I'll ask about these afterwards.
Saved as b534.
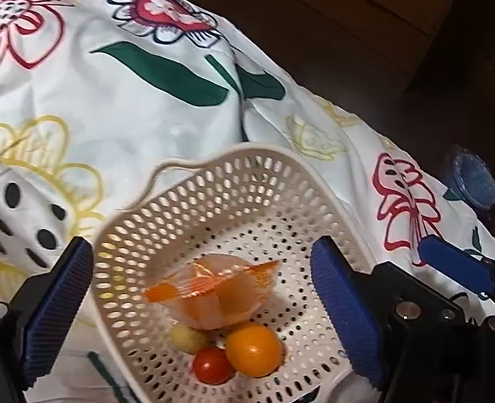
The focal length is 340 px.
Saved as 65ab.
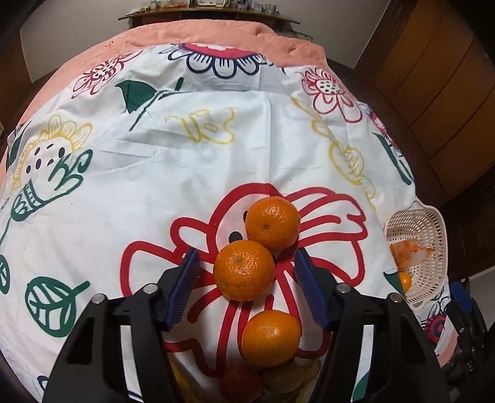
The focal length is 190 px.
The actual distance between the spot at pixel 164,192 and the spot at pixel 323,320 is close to 13.6 centimetres.
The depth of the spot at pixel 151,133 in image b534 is 29.9 centimetres.
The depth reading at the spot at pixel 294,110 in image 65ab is 22.2 centimetres.
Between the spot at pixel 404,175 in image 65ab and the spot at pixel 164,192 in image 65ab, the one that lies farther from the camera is the spot at pixel 404,175 in image 65ab.
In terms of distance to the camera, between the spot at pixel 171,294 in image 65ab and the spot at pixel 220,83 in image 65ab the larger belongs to the spot at pixel 220,83 in image 65ab.
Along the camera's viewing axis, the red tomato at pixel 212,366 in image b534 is 22.8 centimetres out.
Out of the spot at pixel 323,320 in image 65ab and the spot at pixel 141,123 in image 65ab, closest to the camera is the spot at pixel 323,320 in image 65ab.
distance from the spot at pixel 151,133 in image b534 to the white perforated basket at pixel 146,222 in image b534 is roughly 10.8 centimetres
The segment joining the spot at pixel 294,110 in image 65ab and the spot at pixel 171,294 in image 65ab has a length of 24.0 centimetres.
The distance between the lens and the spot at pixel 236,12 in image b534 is 177.7 centimetres.
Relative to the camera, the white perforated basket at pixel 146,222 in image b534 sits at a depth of 22.5 centimetres.
